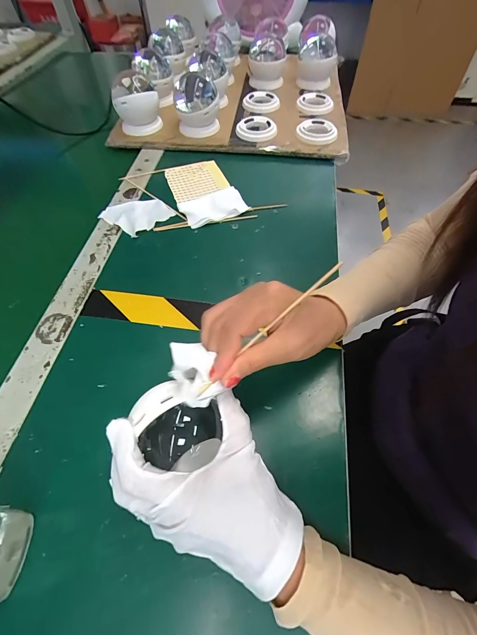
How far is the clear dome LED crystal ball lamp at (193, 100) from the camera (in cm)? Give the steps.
Edges: (196, 71), (196, 138)
Real size ~ 11.3 cm
Size in the image = 138 - 71 = 67 px
Focal length ~ 300 px
Depth = focal length * real size / size in the image = 300 * 11.3 / 67 = 50.6 cm
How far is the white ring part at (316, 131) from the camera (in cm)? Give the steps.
Edges: (295, 131), (337, 131)
Real size ~ 7.2 cm
Size in the image = 337 - 295 = 42 px
Depth = focal length * real size / size in the image = 300 * 7.2 / 42 = 51.4 cm
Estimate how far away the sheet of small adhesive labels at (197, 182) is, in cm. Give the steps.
Edges: (169, 187), (221, 170)
Real size ~ 8.9 cm
Size in the image = sqrt((221 - 169)**2 + (187 - 170)**2) = 55 px
Depth = focal length * real size / size in the image = 300 * 8.9 / 55 = 48.5 cm
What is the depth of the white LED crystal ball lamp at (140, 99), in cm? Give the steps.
Edges: (124, 70), (151, 135)
Real size ~ 11.8 cm
Size in the image = sqrt((151 - 124)**2 + (135 - 70)**2) = 70 px
Depth = focal length * real size / size in the image = 300 * 11.8 / 70 = 50.6 cm
